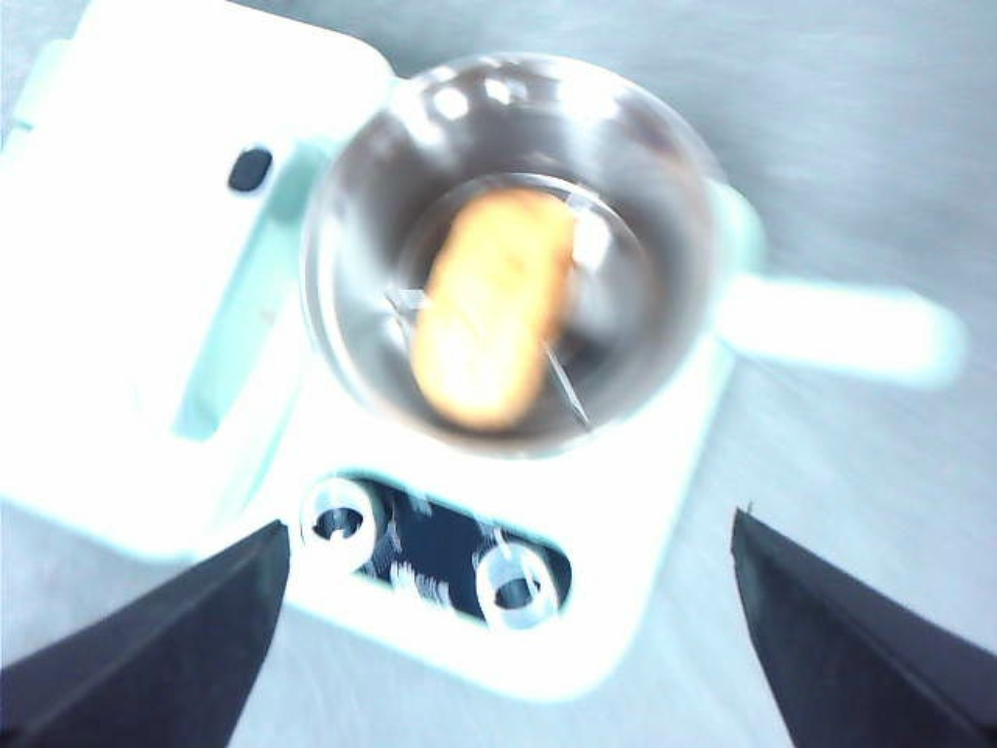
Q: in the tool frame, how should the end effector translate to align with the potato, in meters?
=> 0.006 metres left; 0.007 metres up.
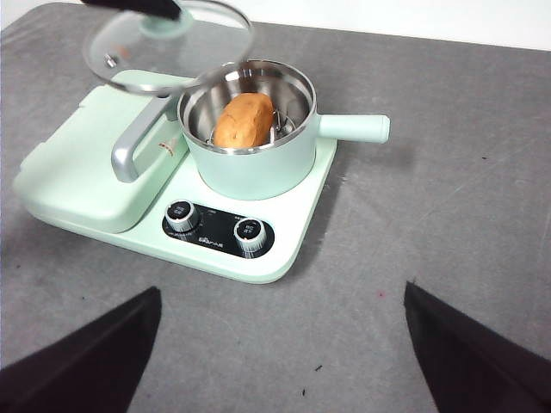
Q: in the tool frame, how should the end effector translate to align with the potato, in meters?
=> 0.042 metres left; 0.002 metres up.
